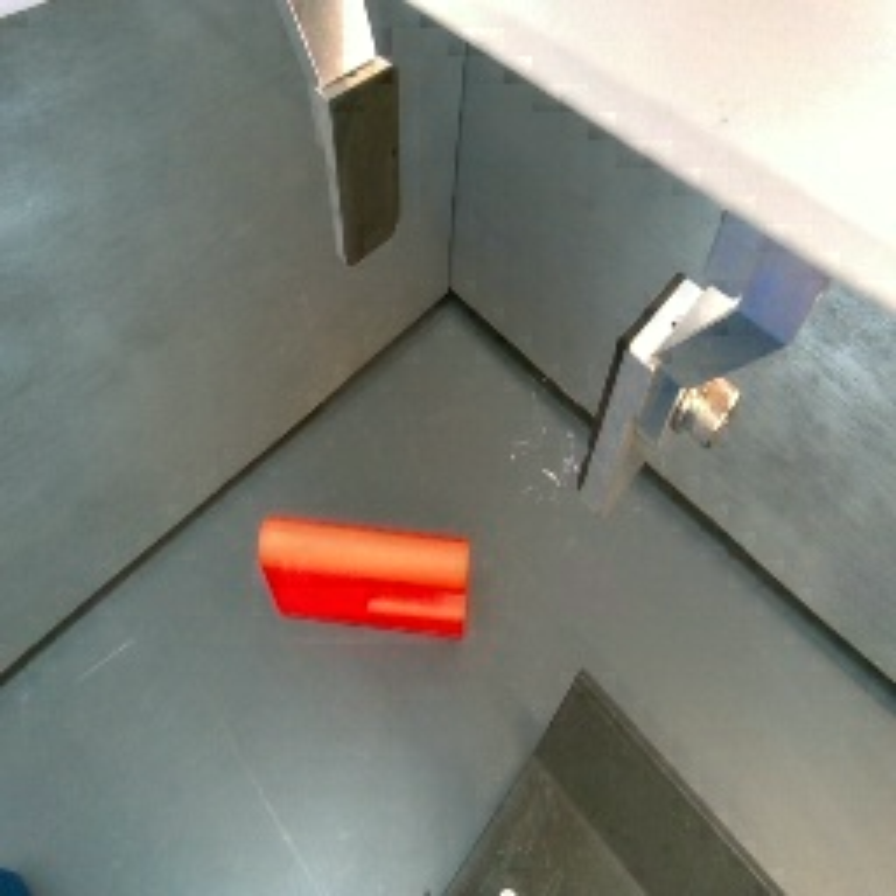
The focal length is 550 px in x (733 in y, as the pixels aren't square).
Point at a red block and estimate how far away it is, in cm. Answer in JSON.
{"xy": [313, 572], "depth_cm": 26.2}
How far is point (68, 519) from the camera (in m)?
0.289
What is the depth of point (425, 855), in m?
0.246
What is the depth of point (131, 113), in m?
0.296
